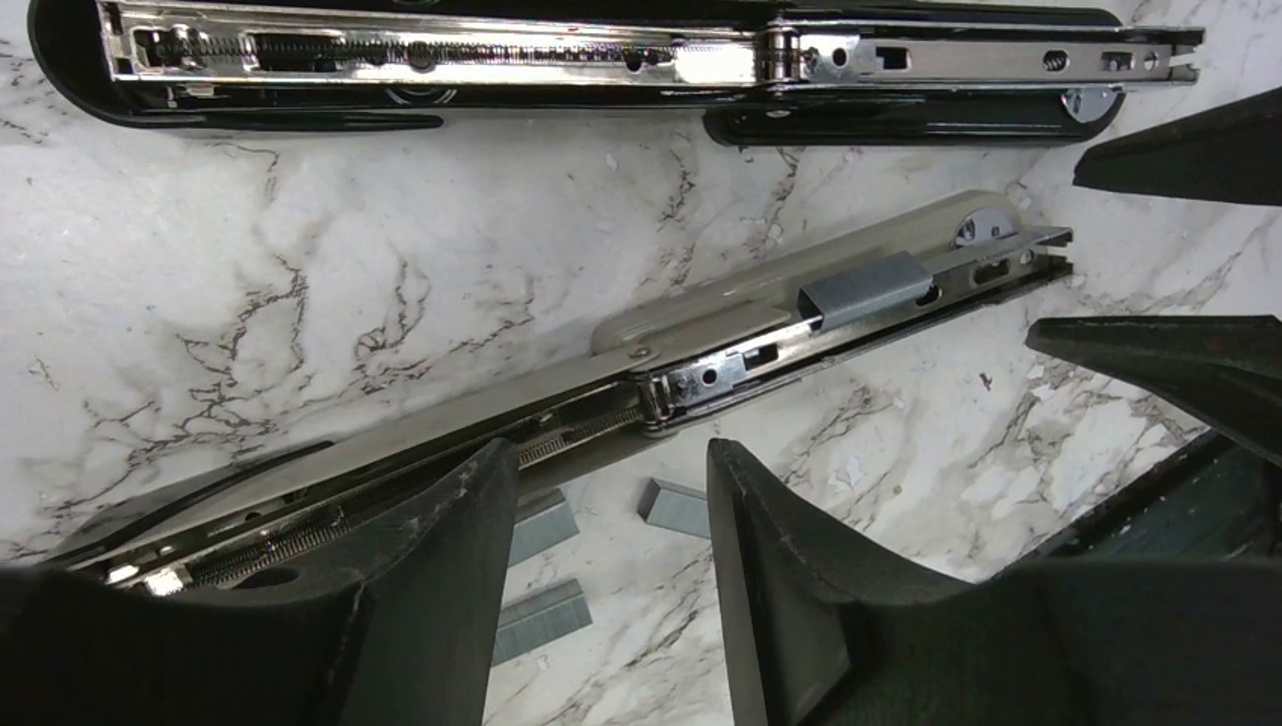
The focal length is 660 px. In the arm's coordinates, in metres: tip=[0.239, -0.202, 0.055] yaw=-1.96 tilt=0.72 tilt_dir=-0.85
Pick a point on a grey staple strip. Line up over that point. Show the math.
Grey staple strip: pixel (540, 619)
Where the gripper would land: (591, 428)
Offset right in the picture ≈ -0.011 m
Offset up in the picture ≈ -0.065 m
Picture right, in the arm's axes = (cos(yaw), sin(yaw)) = (cos(-1.96), sin(-1.96)) = (-0.379, -0.925)
Picture up, in the arm's axes = (-sin(yaw), cos(yaw)) = (0.925, -0.379)
Move = offset right × picture right + offset up × picture up = -0.011 × (-0.379, -0.925) + (-0.065) × (0.925, -0.379) = (-0.056, 0.035) m
Goal = tip + move = (0.239, -0.202) + (-0.056, 0.035) = (0.183, -0.167) m
Distance to move = √((-0.056)² + 0.035²) = 0.066 m
Already lined up (within 0.02 m)? 0.066 ≥ 0.02, so no
